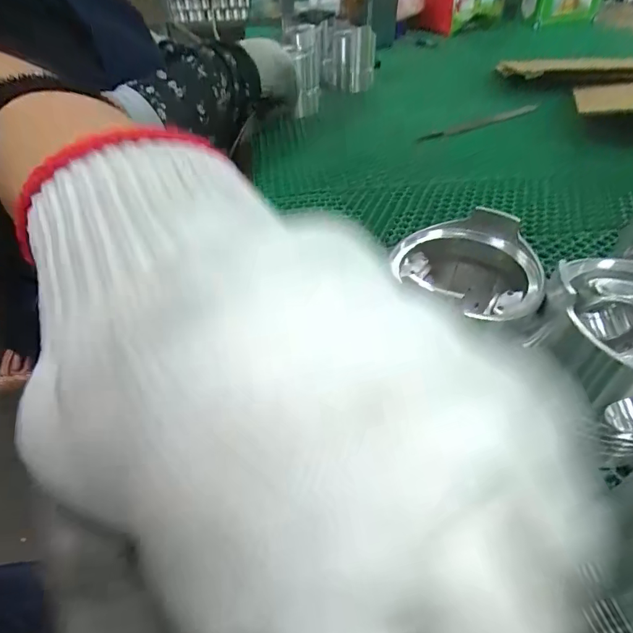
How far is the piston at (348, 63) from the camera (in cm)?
74.2
